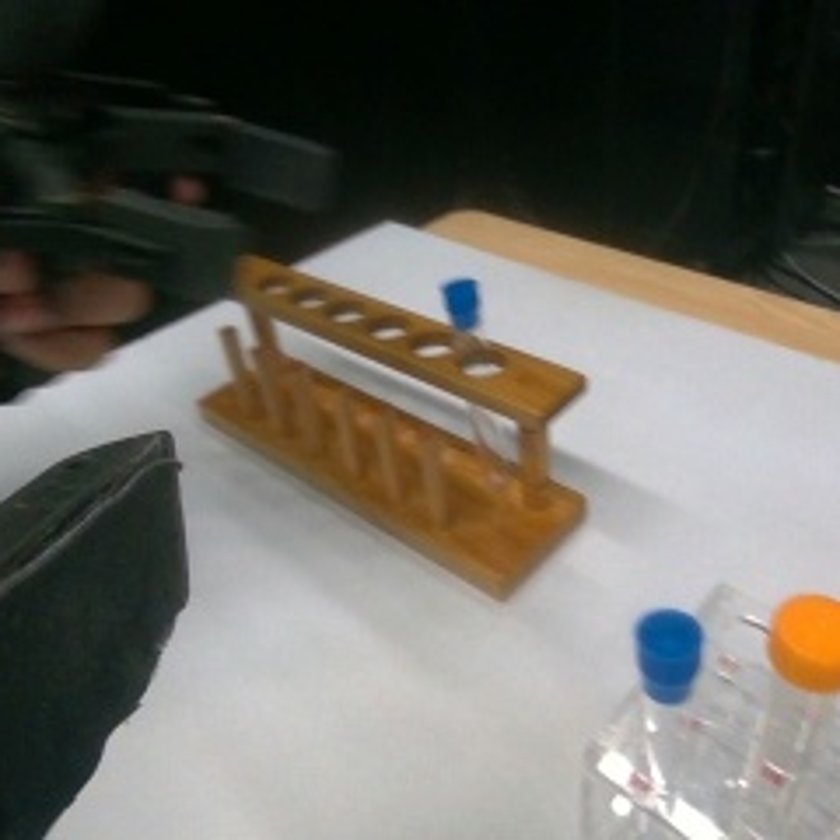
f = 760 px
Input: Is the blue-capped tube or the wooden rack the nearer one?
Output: blue-capped tube
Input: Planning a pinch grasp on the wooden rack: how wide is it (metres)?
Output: 0.102
